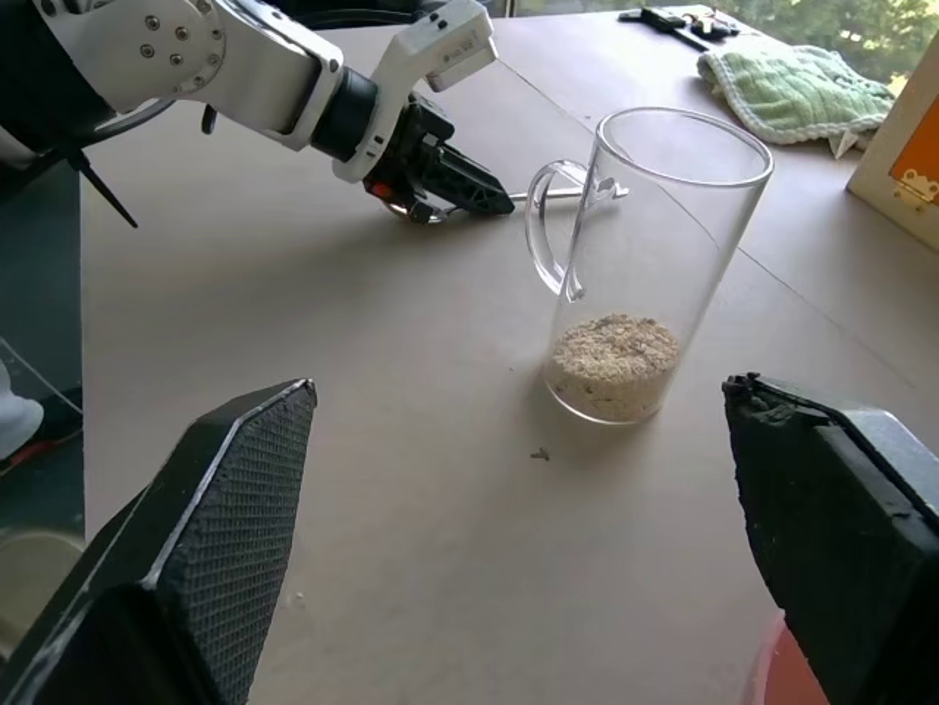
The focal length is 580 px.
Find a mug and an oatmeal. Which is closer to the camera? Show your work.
Mug: pixel (647, 265), depth ≈ 21.6 cm
Oatmeal: pixel (614, 350), depth ≈ 25.1 cm
Depths: 21.6 < 25.1
Closer to the camera: mug
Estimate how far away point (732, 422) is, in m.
0.096
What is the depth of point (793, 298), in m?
0.348
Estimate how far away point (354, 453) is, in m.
0.255
